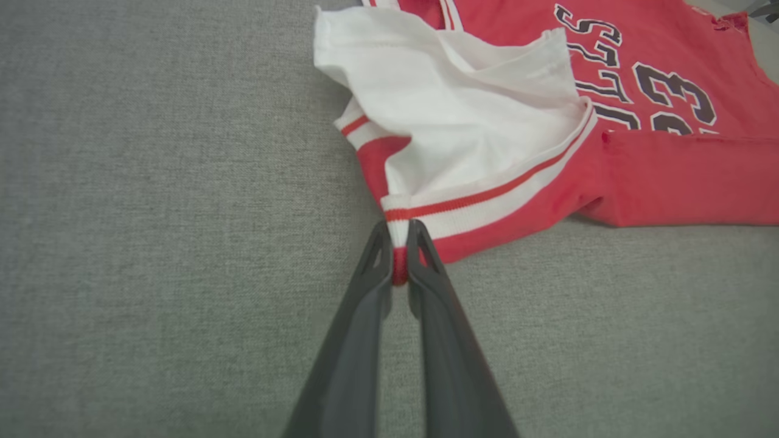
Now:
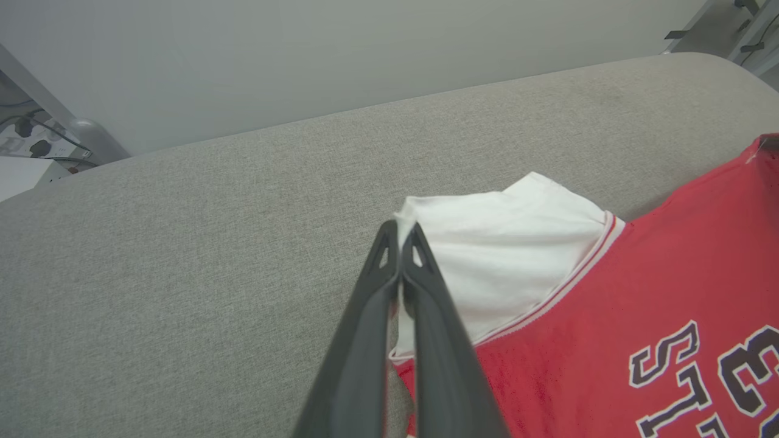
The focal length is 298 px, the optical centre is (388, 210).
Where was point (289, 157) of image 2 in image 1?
out of view
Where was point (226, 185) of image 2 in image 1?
out of view
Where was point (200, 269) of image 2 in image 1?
out of view
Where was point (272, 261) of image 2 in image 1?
out of view
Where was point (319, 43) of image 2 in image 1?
out of view
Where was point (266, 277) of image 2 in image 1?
out of view
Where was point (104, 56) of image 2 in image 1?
out of view
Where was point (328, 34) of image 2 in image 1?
out of view
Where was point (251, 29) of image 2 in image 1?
out of view
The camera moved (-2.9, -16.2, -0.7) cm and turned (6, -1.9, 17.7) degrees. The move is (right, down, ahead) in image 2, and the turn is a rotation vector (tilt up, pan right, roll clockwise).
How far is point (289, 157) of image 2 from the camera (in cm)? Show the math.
Same point in image 1: out of view, so can't triangulate
Estimated depth ≈ 25.9 cm
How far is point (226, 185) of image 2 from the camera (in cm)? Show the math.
Same point in image 1: out of view, so can't triangulate
Estimated depth ≈ 23.8 cm
